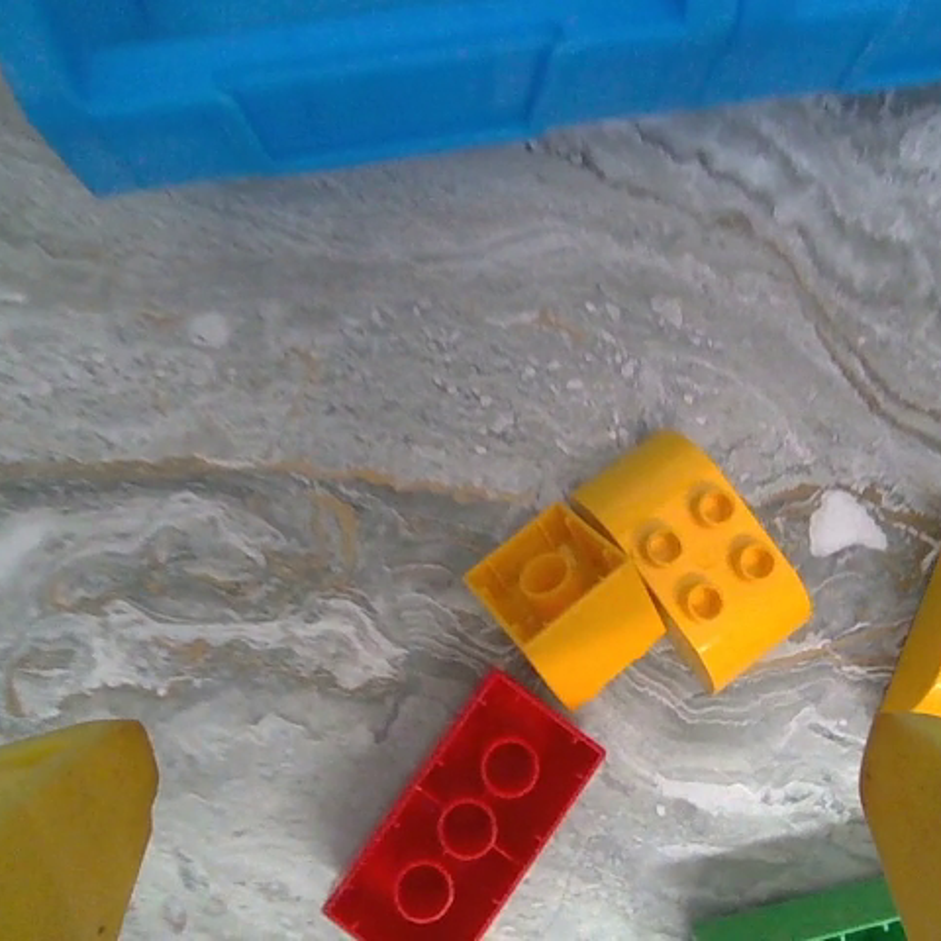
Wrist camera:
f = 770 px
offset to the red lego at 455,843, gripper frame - left by 1 centimetre, down by 8 centimetres, forward by 5 centimetres
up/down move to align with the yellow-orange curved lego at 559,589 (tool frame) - down by 3 centimetres
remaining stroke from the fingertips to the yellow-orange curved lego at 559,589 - 8 centimetres
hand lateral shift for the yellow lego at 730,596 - right by 5 centimetres
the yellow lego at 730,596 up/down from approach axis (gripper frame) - down by 3 centimetres
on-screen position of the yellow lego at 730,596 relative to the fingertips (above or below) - above
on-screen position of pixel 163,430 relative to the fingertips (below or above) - above
